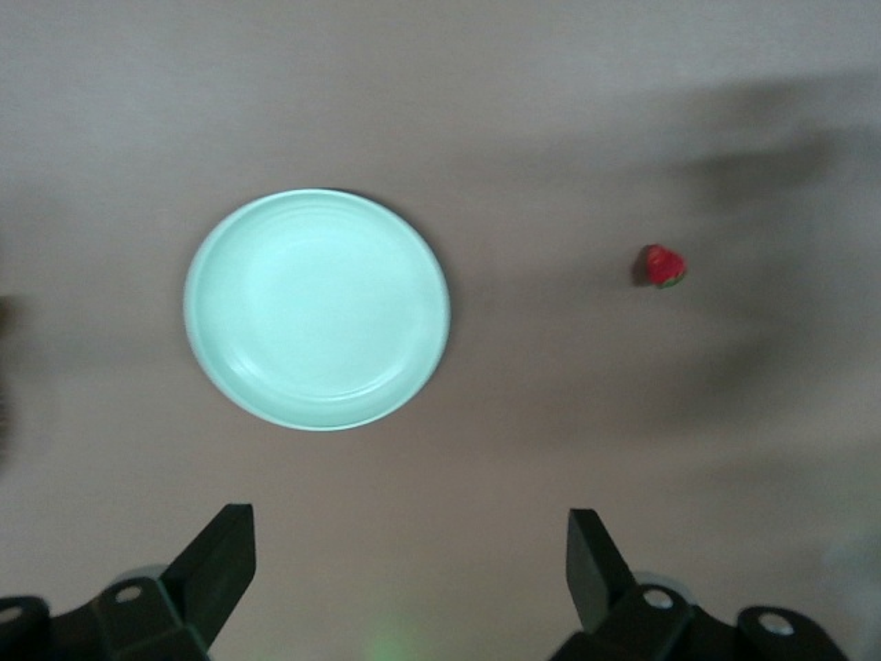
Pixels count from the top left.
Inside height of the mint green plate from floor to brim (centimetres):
2.2
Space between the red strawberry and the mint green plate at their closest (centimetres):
17.4
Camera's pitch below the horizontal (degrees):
69
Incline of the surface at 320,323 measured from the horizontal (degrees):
2
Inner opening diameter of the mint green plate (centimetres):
19.1
